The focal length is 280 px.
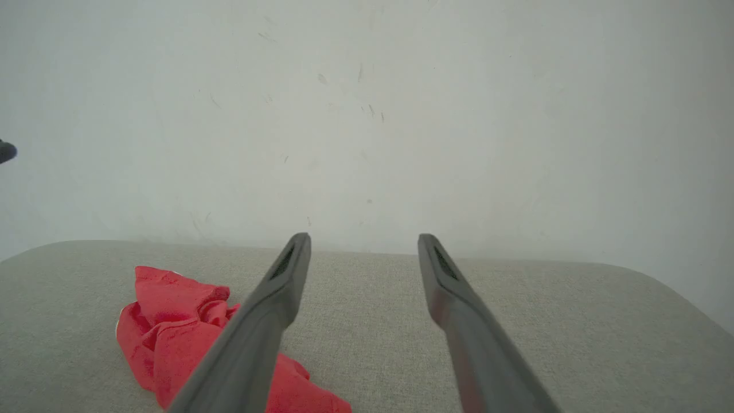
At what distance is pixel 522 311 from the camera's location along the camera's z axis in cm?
30.1

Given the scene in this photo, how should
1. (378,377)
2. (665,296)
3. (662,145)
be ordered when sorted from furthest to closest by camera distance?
(662,145), (665,296), (378,377)

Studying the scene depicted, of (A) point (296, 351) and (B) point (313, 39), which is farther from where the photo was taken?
(B) point (313, 39)

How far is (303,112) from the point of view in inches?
18.68

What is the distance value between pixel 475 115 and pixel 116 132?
2.240 feet

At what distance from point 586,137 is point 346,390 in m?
0.49

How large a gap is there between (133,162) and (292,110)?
38.0 cm

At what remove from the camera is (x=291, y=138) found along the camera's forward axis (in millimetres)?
498

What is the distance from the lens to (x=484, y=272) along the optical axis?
1.238 ft

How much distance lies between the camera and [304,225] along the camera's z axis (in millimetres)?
574

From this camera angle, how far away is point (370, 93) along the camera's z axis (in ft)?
1.46

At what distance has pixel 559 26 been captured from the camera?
368 mm

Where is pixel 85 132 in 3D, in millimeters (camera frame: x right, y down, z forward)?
(-584, -196, 559)

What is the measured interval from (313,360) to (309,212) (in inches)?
13.87

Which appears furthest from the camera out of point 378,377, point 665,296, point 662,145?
point 662,145

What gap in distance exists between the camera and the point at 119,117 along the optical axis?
20.97 inches

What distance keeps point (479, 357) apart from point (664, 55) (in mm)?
559

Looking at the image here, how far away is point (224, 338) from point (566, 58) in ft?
1.71

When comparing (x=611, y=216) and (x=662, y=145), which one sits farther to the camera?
(x=611, y=216)

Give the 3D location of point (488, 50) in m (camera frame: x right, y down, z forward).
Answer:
(0.175, -0.254, 0.395)

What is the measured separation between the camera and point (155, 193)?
59.9 centimetres

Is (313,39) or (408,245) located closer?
(313,39)

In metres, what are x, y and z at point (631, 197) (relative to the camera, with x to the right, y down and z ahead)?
(0.441, -0.050, 0.448)
